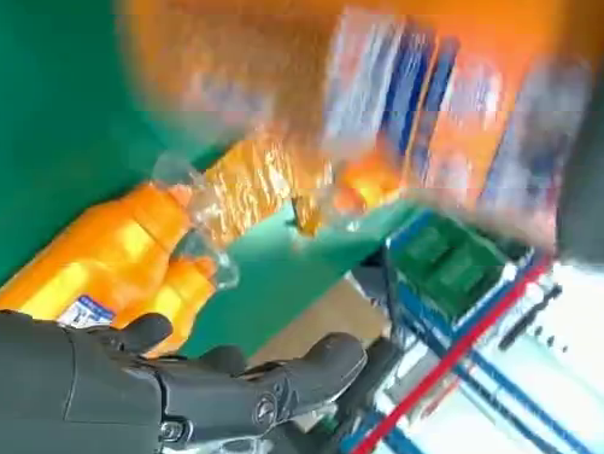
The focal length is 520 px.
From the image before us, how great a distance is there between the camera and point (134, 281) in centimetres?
35.9

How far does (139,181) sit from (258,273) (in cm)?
28.9

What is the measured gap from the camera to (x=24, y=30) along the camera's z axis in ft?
0.843

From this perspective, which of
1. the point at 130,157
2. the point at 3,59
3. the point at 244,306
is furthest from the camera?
the point at 244,306

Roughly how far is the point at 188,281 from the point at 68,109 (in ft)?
0.639

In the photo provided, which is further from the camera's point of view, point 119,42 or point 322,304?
point 322,304

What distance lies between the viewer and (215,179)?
454 millimetres

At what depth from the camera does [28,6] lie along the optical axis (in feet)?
0.821

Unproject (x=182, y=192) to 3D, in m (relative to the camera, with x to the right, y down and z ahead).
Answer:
(-0.088, -0.025, 0.377)

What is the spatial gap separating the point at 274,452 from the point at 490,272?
6.337ft

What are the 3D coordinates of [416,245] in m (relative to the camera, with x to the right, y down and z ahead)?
(0.571, 0.096, 2.756)

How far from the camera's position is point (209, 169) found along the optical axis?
44.6cm

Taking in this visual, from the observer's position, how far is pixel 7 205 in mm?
318

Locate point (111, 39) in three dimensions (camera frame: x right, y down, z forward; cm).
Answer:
(-11.3, -11.2, 29.8)

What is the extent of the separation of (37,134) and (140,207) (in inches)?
3.37

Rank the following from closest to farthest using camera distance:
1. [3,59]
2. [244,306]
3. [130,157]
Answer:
[3,59] → [130,157] → [244,306]

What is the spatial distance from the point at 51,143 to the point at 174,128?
98mm

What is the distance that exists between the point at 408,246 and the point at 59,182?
8.283 ft

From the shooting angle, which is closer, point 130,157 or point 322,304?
point 130,157

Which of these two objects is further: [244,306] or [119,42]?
[244,306]

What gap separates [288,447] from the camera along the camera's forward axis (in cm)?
101.6

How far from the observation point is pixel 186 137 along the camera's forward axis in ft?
1.323

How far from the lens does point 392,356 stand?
0.804 meters
